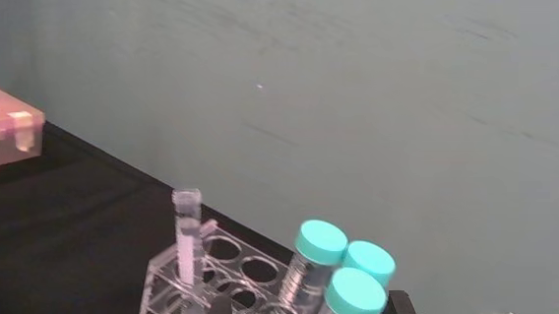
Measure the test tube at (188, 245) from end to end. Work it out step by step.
Actual size ≈ 7.0 cm
Edge pixels: (186, 189), (191, 286)
Apparent size = sqrt((191 - 186)^2 + (286 - 189)^2) = 97 px
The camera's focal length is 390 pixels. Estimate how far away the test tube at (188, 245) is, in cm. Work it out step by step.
Distance from the camera = focal length * actual size / apparent size = 390 * 7.0 / 97 = 28.1 cm
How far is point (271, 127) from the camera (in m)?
0.795
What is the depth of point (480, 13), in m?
0.598
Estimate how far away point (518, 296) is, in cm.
70.4
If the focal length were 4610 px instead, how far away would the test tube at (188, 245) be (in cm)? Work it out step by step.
Distance from the camera = focal length * actual size / apparent size = 4610 * 7.0 / 97 = 332.7 cm
